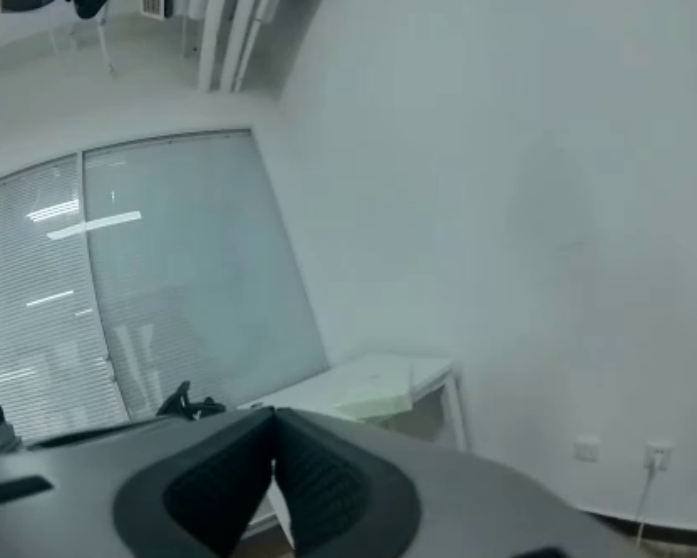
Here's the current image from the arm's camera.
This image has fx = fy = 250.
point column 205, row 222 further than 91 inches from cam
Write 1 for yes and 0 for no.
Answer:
0
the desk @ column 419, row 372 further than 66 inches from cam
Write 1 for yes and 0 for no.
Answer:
0
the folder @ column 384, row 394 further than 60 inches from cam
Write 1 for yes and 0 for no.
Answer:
0
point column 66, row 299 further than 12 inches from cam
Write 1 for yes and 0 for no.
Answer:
1
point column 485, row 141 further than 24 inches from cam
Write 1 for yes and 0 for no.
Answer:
1
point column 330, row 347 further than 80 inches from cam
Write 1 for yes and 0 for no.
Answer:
0
